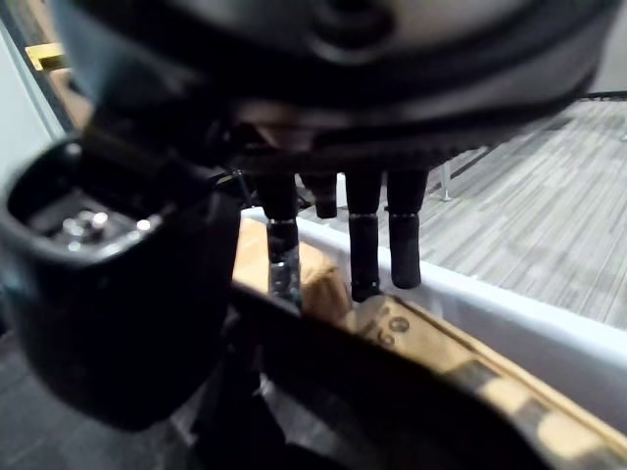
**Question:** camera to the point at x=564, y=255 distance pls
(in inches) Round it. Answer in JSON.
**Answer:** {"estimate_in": 34}

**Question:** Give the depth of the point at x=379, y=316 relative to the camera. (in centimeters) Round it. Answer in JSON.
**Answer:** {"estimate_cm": 12}

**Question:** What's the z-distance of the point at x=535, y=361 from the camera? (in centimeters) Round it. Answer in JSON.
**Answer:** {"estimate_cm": 13}

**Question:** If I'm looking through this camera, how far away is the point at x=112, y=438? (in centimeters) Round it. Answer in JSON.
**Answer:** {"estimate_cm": 13}

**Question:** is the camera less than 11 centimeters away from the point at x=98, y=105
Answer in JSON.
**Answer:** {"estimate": true}

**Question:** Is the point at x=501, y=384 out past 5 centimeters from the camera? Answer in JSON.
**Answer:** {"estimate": true}

